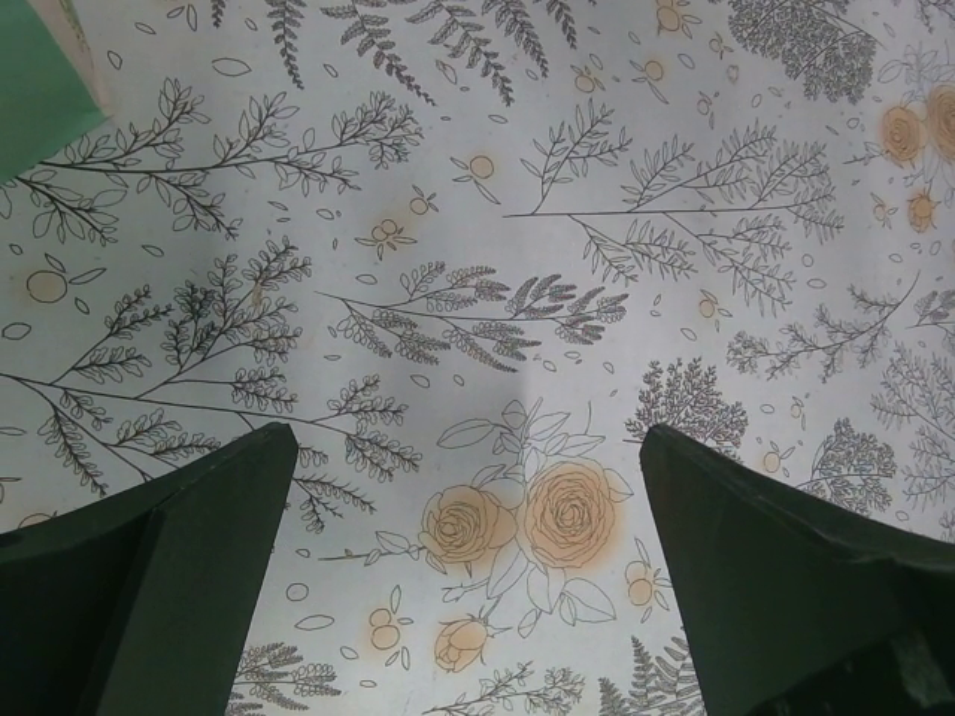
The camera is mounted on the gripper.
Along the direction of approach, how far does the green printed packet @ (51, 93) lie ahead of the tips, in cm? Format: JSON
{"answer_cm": 5.7}
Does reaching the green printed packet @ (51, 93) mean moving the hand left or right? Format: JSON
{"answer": "left"}
